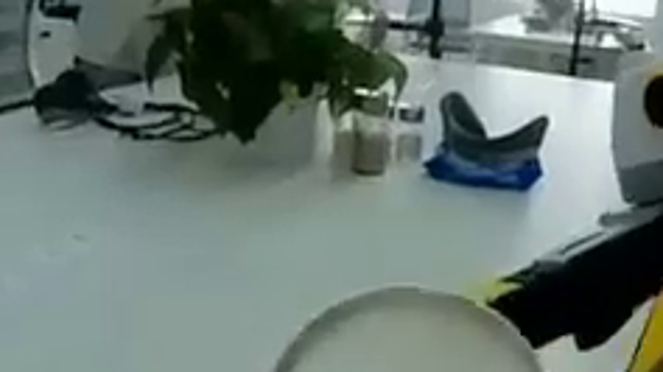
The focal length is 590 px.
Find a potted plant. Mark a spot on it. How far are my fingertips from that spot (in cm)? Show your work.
Where the fingertips would meet: pixel (386, 337), depth ≈ 12.4 cm
Potted plant: pixel (264, 54), depth ≈ 78.6 cm
Forward = object depth − fingertip depth = 78.6 − 12.4 = 66.2 cm
Right of the fingertips ≈ -17.9 cm
Down from the fingertips ≈ -12.5 cm
Distance = √(forward² + right² + down²) = √(66.2² + (-17.9)² + (-12.5)²) = 69.7 cm
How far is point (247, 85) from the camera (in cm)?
83.0
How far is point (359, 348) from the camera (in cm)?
10.0
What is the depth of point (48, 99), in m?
0.997
